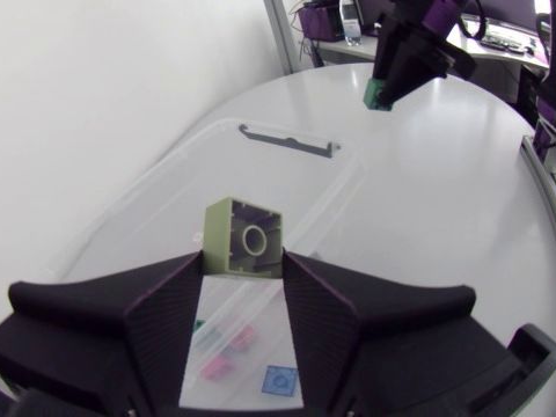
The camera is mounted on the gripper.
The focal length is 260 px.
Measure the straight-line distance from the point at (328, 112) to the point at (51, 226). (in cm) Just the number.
68.4

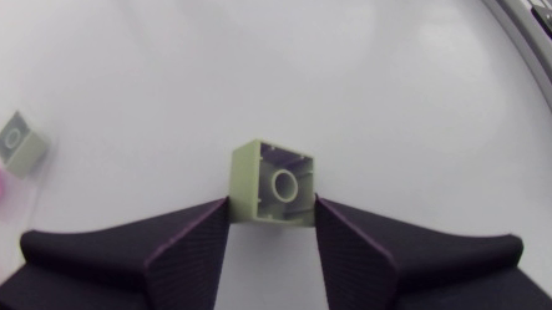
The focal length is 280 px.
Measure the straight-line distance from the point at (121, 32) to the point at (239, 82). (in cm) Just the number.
11.1

